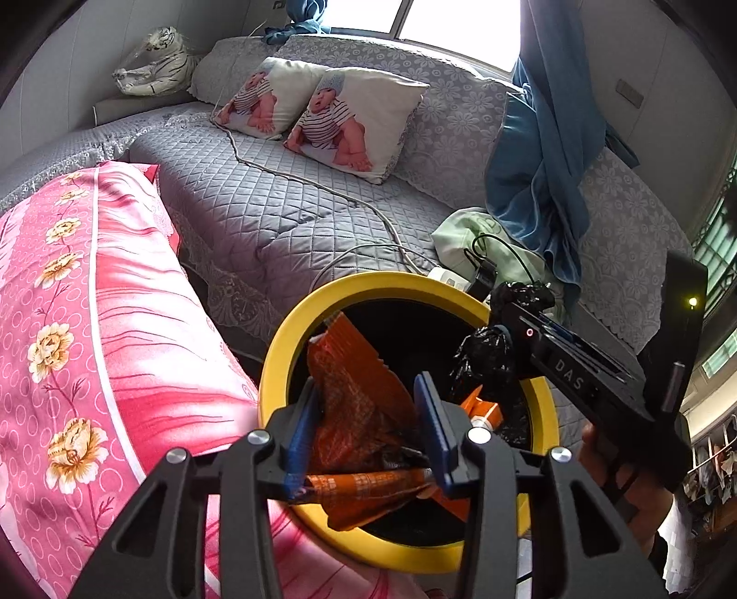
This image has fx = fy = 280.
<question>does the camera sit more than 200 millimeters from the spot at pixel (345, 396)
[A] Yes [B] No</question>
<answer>B</answer>
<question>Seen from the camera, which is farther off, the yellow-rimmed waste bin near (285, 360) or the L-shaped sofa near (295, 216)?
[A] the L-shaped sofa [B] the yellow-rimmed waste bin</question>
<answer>A</answer>
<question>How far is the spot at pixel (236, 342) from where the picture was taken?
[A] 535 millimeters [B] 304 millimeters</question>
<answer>A</answer>
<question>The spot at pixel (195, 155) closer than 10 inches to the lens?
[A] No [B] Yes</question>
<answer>A</answer>
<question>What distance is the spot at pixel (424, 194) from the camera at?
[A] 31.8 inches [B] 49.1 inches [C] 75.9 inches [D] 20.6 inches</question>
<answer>A</answer>
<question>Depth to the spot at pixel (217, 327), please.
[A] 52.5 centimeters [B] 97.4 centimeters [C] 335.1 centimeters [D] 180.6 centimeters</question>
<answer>A</answer>
